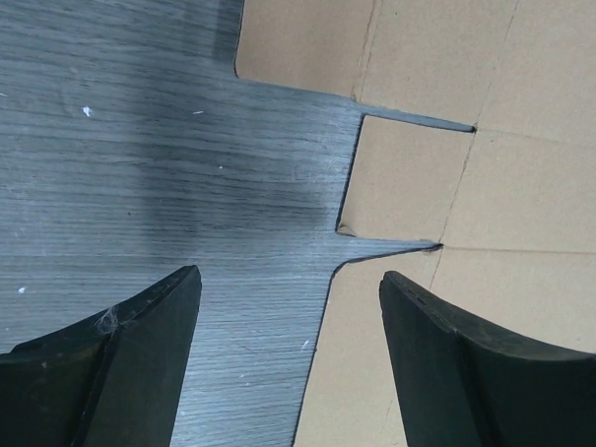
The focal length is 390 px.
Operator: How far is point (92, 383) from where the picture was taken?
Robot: The camera is 7.0 cm from point (92, 383).
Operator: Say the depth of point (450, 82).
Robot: That's 16.6 cm.
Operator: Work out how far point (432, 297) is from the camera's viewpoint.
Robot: That's 11.0 cm.
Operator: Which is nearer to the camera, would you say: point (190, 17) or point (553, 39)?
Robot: Point (190, 17), I think.
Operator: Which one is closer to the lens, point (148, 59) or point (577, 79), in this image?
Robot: That's point (148, 59).
